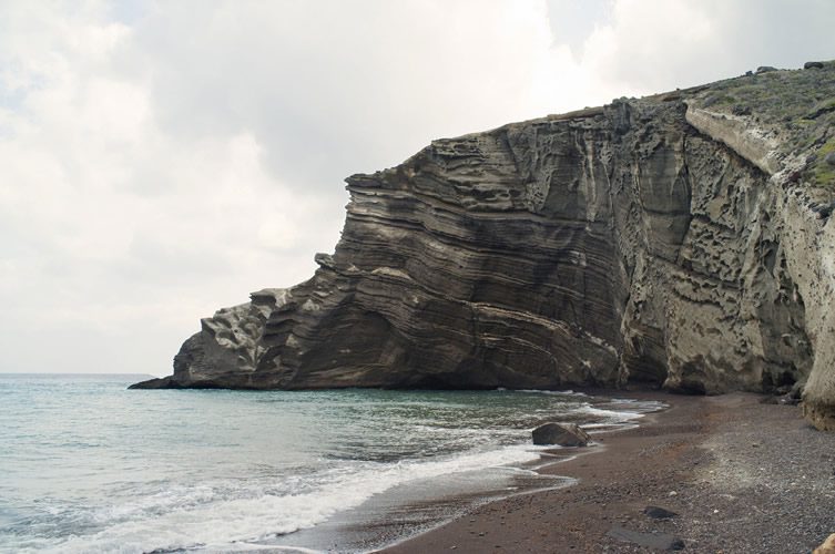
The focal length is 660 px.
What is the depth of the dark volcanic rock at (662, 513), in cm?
716.8
